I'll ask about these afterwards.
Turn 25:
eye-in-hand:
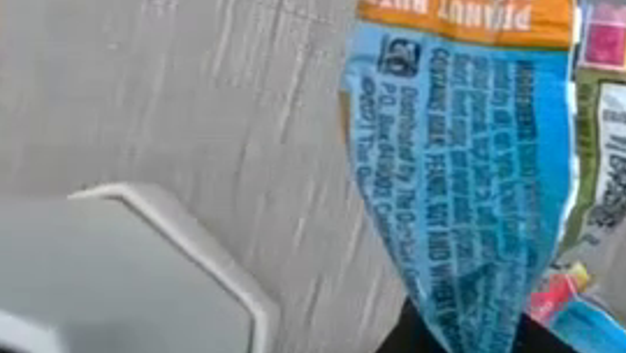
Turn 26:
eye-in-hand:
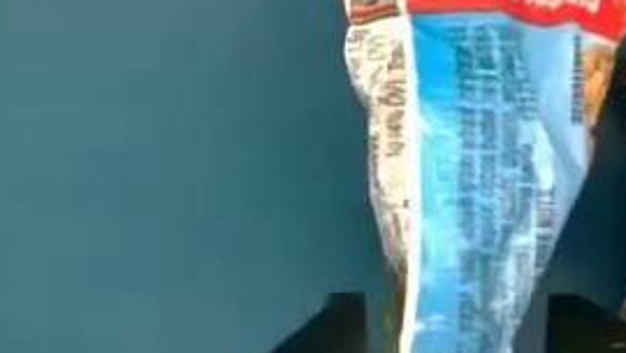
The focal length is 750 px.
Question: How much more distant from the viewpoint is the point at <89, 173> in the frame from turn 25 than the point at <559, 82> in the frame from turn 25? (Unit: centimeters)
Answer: 21

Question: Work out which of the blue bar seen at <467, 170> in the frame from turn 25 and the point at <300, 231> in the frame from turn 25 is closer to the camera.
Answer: blue bar seen at <467, 170> in the frame from turn 25

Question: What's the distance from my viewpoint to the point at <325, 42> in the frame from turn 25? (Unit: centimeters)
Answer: 27

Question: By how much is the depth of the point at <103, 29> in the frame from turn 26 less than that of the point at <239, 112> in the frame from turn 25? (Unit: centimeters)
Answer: 15

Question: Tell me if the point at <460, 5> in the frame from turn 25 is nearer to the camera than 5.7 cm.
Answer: no

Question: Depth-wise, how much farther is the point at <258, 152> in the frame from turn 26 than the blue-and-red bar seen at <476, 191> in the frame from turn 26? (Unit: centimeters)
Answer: 4

